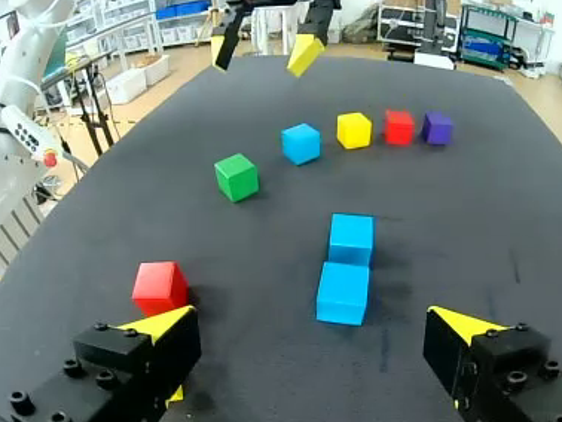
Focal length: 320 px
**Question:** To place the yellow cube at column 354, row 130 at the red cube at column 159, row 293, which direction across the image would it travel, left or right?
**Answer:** Left.

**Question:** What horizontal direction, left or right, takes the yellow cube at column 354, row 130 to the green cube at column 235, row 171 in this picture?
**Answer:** Left.

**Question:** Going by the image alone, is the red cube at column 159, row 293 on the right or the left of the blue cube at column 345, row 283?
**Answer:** Left.

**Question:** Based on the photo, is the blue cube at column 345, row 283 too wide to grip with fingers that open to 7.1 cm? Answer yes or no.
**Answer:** No.

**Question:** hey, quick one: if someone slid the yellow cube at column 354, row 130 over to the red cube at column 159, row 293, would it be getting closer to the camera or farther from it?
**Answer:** Closer.

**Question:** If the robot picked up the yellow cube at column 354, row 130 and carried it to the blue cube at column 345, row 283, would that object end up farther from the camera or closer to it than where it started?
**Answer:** Closer.

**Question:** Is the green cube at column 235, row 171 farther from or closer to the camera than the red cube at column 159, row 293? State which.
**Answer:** Farther.

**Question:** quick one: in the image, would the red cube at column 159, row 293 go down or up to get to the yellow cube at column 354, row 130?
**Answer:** Up.

